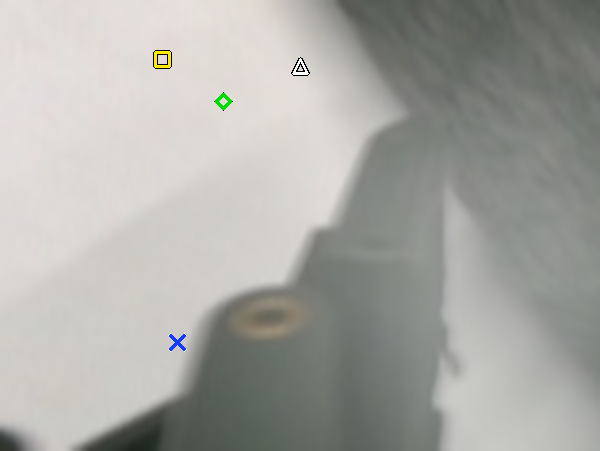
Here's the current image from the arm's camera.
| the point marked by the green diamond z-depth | 13.9 centimetres. |
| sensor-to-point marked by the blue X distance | 12.7 centimetres. |
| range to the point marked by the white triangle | 14.1 centimetres. |
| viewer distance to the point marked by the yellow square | 14.2 centimetres. |
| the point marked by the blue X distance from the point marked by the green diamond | 3.9 centimetres. |
